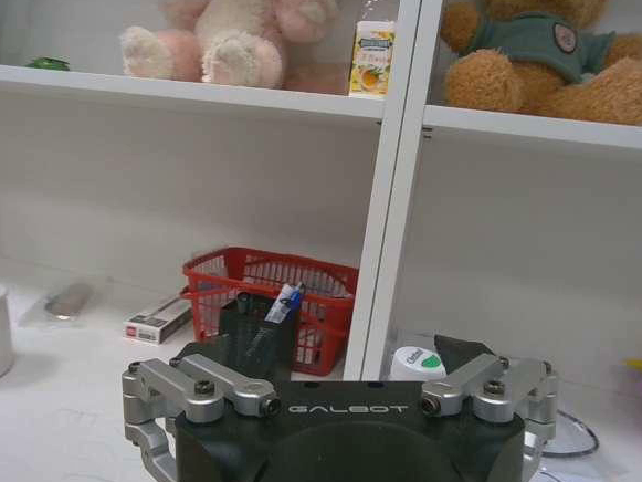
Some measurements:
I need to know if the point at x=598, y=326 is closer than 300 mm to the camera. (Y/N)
N
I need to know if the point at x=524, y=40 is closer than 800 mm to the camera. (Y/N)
Y
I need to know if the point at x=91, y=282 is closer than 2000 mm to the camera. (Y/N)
Y
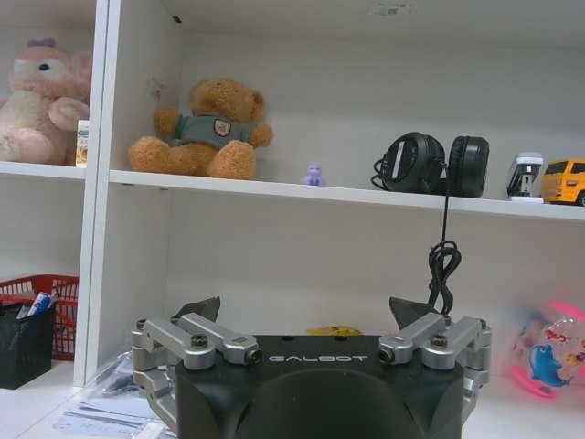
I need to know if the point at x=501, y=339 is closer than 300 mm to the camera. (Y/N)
N
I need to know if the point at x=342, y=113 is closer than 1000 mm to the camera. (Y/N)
Y
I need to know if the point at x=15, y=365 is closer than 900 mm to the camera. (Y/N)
Y
